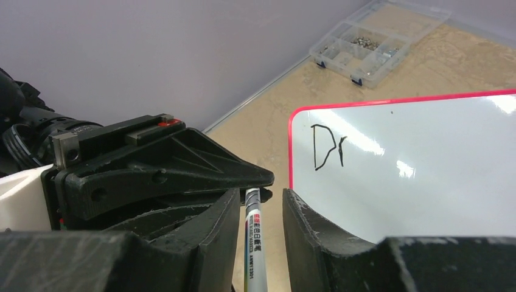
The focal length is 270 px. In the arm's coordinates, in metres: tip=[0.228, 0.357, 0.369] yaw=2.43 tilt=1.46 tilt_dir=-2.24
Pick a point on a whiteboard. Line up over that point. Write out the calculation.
Whiteboard: pixel (402, 171)
Spot straight below the gripper: (347, 291)
Offset right in the picture ~ 0.110 m
Offset up in the picture ~ 0.110 m
Picture right, in the arm's axes = (cos(yaw), sin(yaw)) = (cos(2.43), sin(2.43)) = (-0.757, 0.653)
Picture up, in the arm's axes = (-sin(yaw), cos(yaw)) = (-0.653, -0.757)
Move = offset right * picture right + offset up * picture up = 0.110 * (-0.757, 0.653) + 0.110 * (-0.653, -0.757) = (-0.155, -0.011) m
Goal = tip + move = (0.228, 0.357) + (-0.155, -0.011) = (0.073, 0.346) m
Distance to move = sqrt((-0.155)**2 + (-0.011)**2) = 0.155 m
Lined up to begin with (within 0.02 m)? 0.155 >= 0.02, so no
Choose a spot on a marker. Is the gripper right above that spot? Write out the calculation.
Marker: pixel (255, 261)
Spot straight below the gripper: (347, 291)
Offset right in the picture ~ -0.001 m
Offset up in the picture ~ -0.036 m, ignoring height (the point only appears above the landing spot because of the viewpoint)
Picture right, in the arm's axes = (cos(yaw), sin(yaw)) = (cos(2.43), sin(2.43)) = (-0.757, 0.653)
Picture up, in the arm's axes = (-sin(yaw), cos(yaw)) = (-0.653, -0.757)
Move = offset right * picture right + offset up * picture up = -0.001 * (-0.757, 0.653) + (-0.036) * (-0.653, -0.757) = (0.024, 0.027) m
Goal = tip + move = (0.228, 0.357) + (0.024, 0.027) = (0.252, 0.384) m
Distance to move = sqrt(0.024**2 + 0.027**2) = 0.036 m
Lined up (within 0.02 m)? 0.036 >= 0.02, so no
